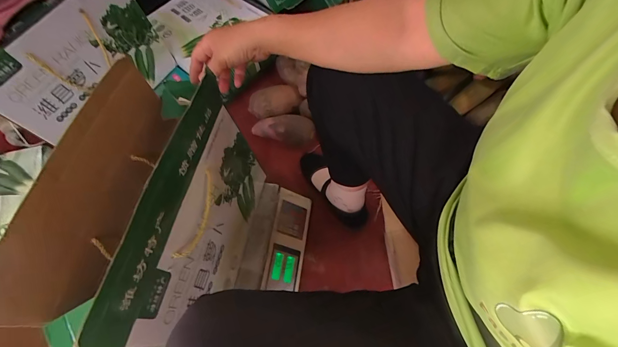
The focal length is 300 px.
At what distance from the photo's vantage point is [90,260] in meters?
0.414

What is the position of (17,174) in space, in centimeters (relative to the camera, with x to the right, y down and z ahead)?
(-68.2, 0.3, 70.8)

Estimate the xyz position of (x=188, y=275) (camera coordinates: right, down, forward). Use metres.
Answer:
(-0.176, 0.149, 0.442)

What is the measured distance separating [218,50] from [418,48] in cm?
25.9

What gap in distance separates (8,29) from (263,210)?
568 mm

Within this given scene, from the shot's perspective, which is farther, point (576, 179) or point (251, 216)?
point (251, 216)

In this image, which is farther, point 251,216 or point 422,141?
point 251,216

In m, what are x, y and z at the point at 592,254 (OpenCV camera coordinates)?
(0.154, 0.044, 0.164)

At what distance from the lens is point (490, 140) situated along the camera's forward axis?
0.963 ft

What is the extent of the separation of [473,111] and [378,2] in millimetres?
589

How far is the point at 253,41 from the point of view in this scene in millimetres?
393

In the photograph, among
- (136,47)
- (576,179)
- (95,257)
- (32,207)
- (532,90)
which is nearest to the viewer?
(576,179)

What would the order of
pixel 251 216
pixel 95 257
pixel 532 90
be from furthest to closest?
pixel 251 216 → pixel 95 257 → pixel 532 90

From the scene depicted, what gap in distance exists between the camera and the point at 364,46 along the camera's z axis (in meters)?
0.358

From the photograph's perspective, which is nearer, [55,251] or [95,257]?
[55,251]

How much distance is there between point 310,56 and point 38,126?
2.003ft

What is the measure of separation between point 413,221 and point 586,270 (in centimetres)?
28.6

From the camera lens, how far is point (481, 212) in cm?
27.5

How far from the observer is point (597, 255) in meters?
0.162

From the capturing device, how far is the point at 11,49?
53.3 cm

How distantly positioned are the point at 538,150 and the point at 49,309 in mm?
525

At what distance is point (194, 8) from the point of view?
0.910m

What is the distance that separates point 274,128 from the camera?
0.828 meters
